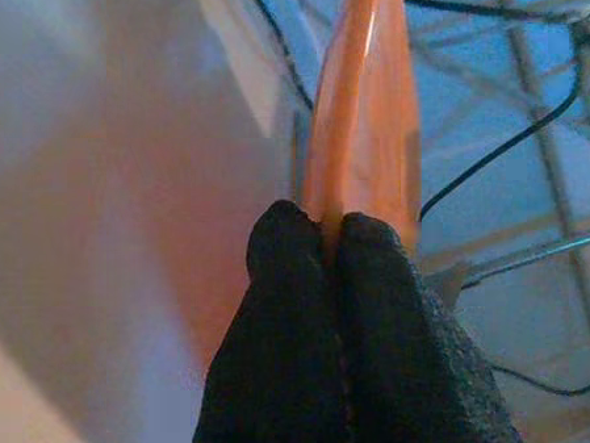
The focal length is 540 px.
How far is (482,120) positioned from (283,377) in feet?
1.655

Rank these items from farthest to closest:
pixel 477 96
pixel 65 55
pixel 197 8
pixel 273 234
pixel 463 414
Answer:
1. pixel 477 96
2. pixel 197 8
3. pixel 65 55
4. pixel 273 234
5. pixel 463 414

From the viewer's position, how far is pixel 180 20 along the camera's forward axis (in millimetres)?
268

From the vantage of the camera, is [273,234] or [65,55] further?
[65,55]

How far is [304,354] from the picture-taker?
0.063m

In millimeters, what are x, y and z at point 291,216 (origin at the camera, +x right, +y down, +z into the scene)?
(-1, -1, 88)

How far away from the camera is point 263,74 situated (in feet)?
1.239

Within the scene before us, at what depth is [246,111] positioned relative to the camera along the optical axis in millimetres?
321

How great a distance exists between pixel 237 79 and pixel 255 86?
3.0cm

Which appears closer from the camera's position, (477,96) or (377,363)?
(377,363)

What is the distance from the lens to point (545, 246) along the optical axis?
55.0cm

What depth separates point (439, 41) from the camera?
18.48 inches

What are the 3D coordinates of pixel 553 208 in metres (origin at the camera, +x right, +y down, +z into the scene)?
(0.281, -0.014, 0.582)

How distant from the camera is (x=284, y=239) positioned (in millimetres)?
81

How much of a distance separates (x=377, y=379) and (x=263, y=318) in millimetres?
16

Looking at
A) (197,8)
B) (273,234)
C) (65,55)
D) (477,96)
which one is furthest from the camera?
(477,96)

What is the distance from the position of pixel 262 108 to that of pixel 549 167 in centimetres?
34.9

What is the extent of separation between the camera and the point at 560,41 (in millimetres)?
466

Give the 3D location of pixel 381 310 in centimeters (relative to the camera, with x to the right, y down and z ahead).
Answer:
(1.1, 1.2, 6.9)

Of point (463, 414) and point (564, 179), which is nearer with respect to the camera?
point (463, 414)

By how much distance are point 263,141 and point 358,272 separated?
263 millimetres

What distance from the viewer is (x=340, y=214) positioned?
9.2cm
